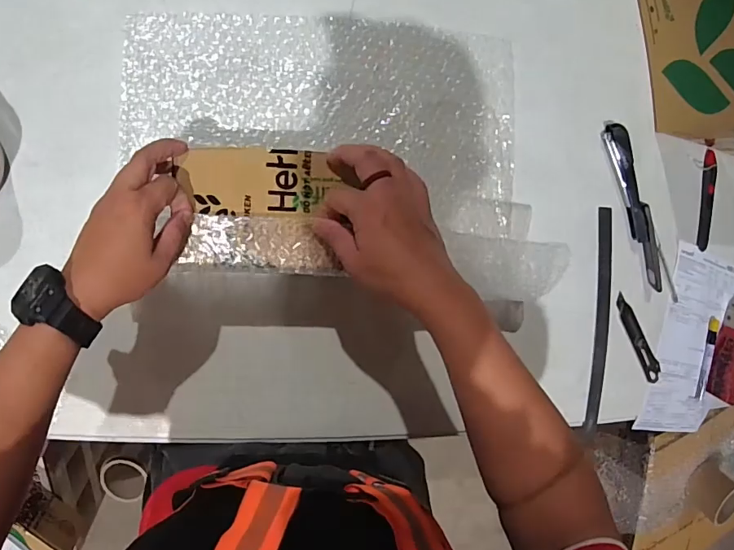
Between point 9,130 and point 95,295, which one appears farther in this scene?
point 9,130

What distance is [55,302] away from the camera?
29.0cm

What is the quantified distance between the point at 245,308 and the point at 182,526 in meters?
0.245

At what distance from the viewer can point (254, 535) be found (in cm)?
27.6

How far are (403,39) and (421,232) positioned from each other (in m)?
0.285

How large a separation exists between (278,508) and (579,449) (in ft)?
0.733

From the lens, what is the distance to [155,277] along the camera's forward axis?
0.343 m

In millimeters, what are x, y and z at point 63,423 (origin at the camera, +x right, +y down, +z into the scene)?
(-344, 167, 477)

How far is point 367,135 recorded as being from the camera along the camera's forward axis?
523 millimetres

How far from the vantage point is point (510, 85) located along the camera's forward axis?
0.576 metres

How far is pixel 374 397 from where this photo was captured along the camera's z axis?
56.7 centimetres

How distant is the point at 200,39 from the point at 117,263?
29.1 centimetres

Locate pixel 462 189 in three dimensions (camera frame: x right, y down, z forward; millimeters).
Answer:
(112, -99, 562)

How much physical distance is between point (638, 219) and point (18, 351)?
72.5 cm

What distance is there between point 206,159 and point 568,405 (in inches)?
21.97

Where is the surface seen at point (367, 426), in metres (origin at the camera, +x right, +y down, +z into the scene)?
(0.003, 0.177, 0.572)

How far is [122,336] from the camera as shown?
489mm

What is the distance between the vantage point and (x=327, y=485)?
1.164 feet

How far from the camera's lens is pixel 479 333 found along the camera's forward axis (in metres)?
0.354
